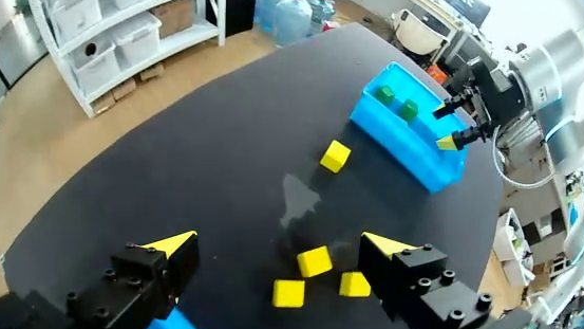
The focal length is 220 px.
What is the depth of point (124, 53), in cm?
99.1
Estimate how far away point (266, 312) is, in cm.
22.1
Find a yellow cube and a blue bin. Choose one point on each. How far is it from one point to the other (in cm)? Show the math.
Yellow cube: at (335, 158), depth ~ 30.9 cm
Blue bin: at (435, 168), depth ~ 30.2 cm
Offset in the image plane ~ 18.1 cm
Depth offset = 30.9 - 30.2 = 0.7 cm
Total distance = sqrt(offset in the image plane**2 + depth offset**2) = sqrt(18.1**2 + 0.7**2) = 18.1 cm
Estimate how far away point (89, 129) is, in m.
1.042
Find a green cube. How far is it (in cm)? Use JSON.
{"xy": [384, 94], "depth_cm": 39.9}
